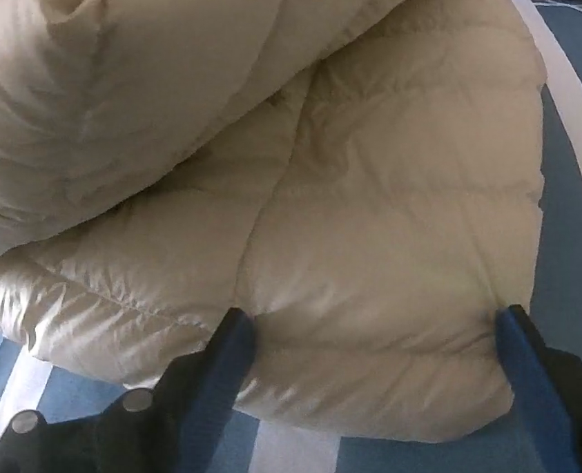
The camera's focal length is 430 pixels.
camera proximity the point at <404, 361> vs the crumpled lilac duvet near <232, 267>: crumpled lilac duvet not visible
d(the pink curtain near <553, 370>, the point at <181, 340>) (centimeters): not found
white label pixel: no white label visible
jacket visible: yes
